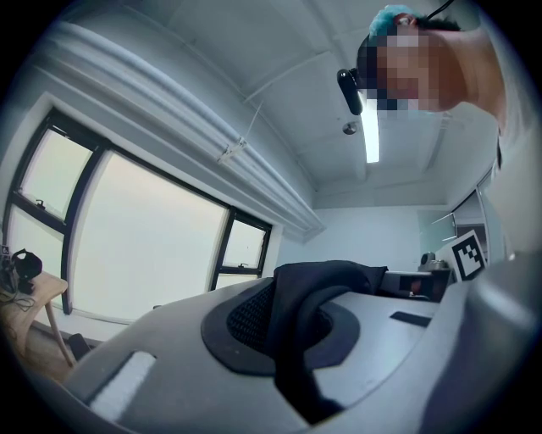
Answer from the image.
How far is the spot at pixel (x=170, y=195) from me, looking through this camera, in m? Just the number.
1.181
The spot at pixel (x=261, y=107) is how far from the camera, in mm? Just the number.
1648
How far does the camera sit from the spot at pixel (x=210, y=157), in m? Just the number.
1.200
